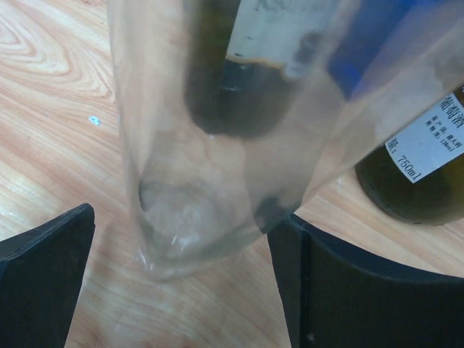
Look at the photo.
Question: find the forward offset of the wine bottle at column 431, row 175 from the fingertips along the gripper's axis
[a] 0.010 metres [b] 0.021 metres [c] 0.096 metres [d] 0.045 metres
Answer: b

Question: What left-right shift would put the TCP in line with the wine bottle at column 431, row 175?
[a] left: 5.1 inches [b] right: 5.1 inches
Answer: b

